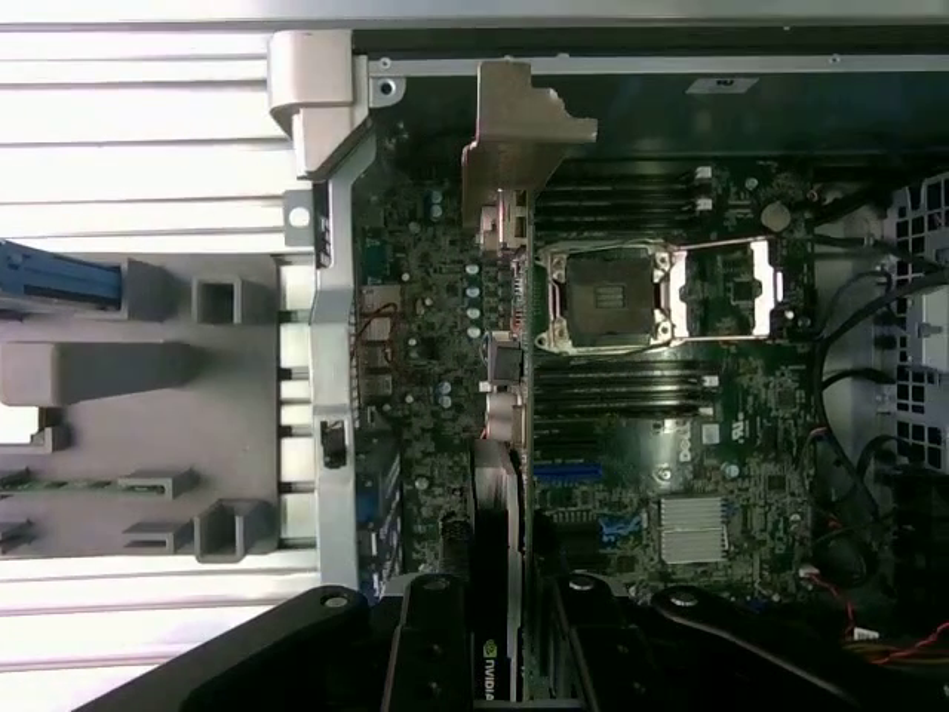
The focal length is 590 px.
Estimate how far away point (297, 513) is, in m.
0.408
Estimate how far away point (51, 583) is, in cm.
40.5
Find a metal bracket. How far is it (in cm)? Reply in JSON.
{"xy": [318, 85], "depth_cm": 23.4}
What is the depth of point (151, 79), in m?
0.396
